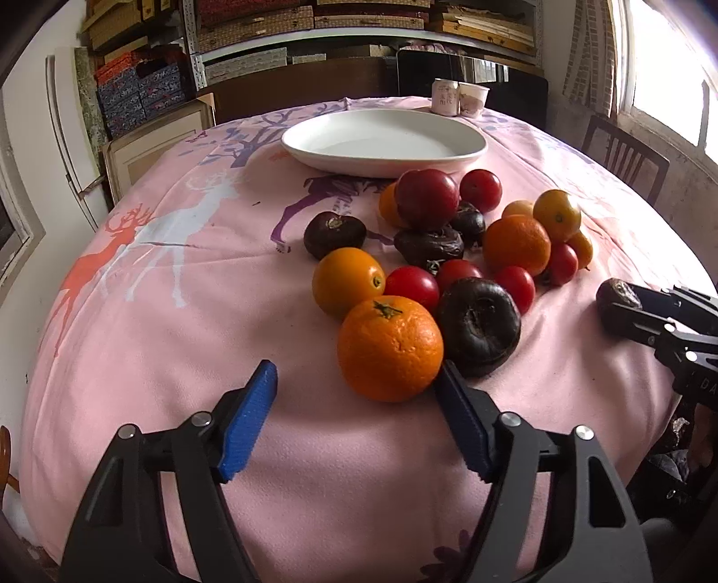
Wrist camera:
1. If you measured from the camera, would the dark fruit at (330, 231) or the white plate be closer?
(1) the white plate
(2) the dark fruit
2
2. Teleop here, how wide is the small orange at (390, 345) so I can set the jaws, in cm? Round it.
4 centimetres
3. What distance separates the small orange at (390, 345) from the camera?
(1) 5 centimetres
(2) 42 centimetres
(3) 20 centimetres
(4) 10 centimetres
4
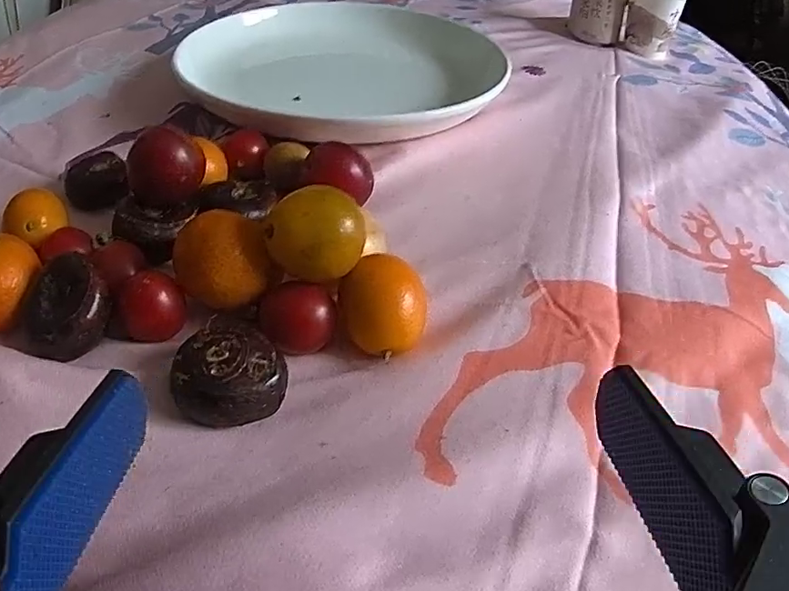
4. If you measured from the camera, would the plate or the white paper cup at (655, 5) be closer?
(1) the plate
(2) the white paper cup
1
5. Teleop here, how wide is the red tomato at (297, 312) so I can set the jaws, in cm? Round it.
3 centimetres
6. What distance separates the dark wrinkled fruit at (226, 377) from the camera?
(1) 39 centimetres
(2) 18 centimetres
2
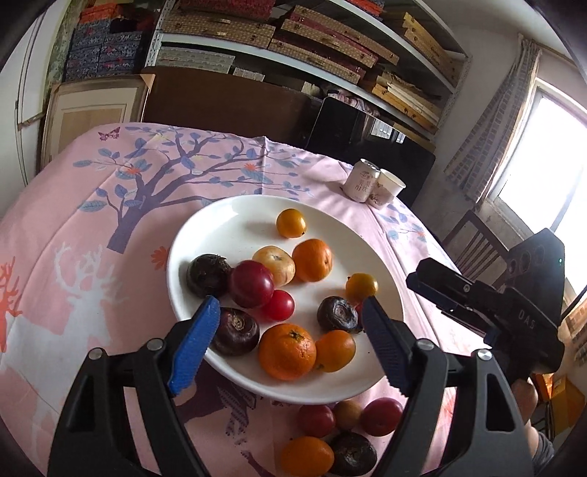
7. If you measured from the camera, would the white paper cup or the white oval ceramic plate be closer?
(1) the white paper cup
(2) the white oval ceramic plate
2
8. Teleop here, how wide is the large dark red round plum at (251, 287) so I can set the jaws?
(1) 6 centimetres
(2) 2 centimetres
(3) 9 centimetres
(4) 4 centimetres
4
9. What distance separates the large dark red round plum at (251, 287) from the camera?
(1) 4 centimetres
(2) 17 centimetres
(3) 9 centimetres
2
